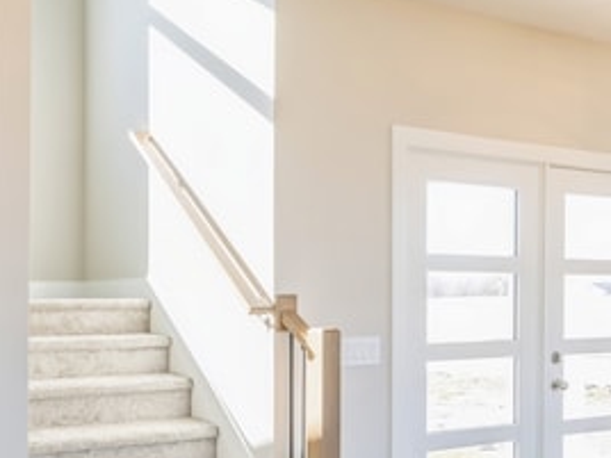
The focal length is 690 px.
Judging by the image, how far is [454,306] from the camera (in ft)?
11.4

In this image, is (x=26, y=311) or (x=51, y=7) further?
(x=51, y=7)

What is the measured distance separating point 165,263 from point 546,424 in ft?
6.86

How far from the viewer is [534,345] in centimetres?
377

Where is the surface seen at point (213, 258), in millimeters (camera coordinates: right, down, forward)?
(-430, 138, 3210)

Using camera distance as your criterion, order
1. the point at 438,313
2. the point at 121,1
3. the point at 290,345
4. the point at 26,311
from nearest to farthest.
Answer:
the point at 26,311
the point at 290,345
the point at 438,313
the point at 121,1

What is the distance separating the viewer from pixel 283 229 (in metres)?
2.92

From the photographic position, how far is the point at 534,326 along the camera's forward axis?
3770 mm

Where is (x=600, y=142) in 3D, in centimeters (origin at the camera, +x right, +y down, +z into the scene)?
(146, -41, 415)

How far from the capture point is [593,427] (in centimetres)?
401

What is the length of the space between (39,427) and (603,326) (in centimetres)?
301

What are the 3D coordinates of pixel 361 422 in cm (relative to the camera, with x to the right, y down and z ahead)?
(23, 84, 305)

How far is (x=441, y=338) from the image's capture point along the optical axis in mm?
3416

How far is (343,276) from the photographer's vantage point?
3.07 meters

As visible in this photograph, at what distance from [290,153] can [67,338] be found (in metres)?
1.46

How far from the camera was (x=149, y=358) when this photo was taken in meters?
3.46

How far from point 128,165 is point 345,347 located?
6.26 feet

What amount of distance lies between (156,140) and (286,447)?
1895 millimetres

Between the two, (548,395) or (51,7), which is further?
(51,7)

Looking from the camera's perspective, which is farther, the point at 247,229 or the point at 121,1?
the point at 121,1

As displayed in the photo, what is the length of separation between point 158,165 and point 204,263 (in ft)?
2.05

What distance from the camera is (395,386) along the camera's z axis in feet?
10.4

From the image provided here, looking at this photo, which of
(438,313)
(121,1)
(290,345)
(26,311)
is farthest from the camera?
(121,1)
